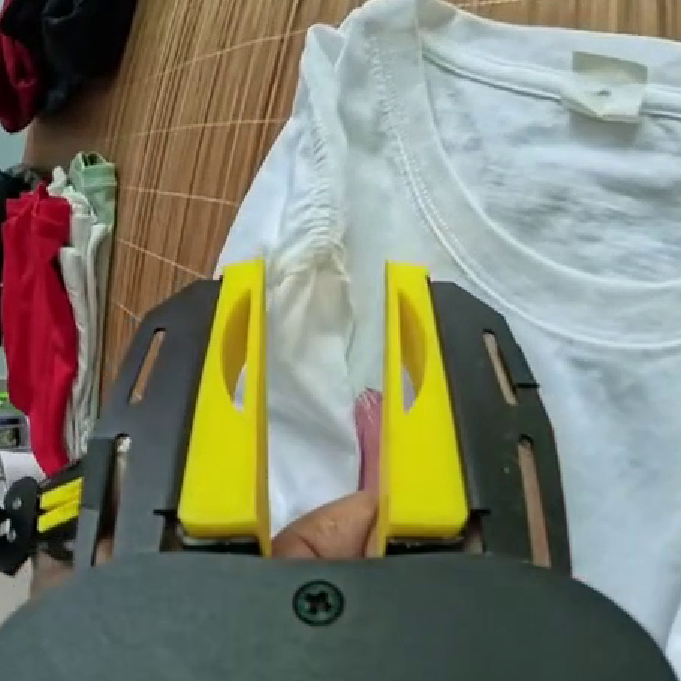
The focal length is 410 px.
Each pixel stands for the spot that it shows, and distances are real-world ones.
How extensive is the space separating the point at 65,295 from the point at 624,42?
47.4 cm

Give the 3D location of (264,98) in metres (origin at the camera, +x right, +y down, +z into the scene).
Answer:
(-0.049, -0.154, 0.235)

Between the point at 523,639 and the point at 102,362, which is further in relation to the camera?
the point at 102,362

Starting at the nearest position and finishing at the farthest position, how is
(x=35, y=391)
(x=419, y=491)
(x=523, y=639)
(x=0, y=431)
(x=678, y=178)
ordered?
(x=523, y=639) < (x=419, y=491) < (x=678, y=178) < (x=35, y=391) < (x=0, y=431)

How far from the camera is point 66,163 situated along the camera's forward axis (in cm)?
53.8

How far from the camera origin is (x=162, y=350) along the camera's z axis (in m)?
0.09

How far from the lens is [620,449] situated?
127mm

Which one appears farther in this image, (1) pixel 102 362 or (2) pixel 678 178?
(1) pixel 102 362

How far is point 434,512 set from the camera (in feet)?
0.21

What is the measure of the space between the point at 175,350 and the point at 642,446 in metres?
0.15

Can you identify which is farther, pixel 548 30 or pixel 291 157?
pixel 291 157

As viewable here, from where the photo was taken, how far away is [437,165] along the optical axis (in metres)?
0.17

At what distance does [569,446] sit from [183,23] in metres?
0.44

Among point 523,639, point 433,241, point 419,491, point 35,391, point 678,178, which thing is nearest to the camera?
point 523,639

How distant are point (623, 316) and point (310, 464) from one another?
168mm

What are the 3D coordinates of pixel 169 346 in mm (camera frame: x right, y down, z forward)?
(-38, 2, 88)

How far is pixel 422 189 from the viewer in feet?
0.56

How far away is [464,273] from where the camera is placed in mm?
164

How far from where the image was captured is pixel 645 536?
0.12m

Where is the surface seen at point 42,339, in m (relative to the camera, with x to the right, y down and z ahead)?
(-0.398, 0.008, 0.475)

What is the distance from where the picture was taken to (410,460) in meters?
0.07

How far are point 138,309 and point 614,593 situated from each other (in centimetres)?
38.8

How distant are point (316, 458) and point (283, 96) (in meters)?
0.21
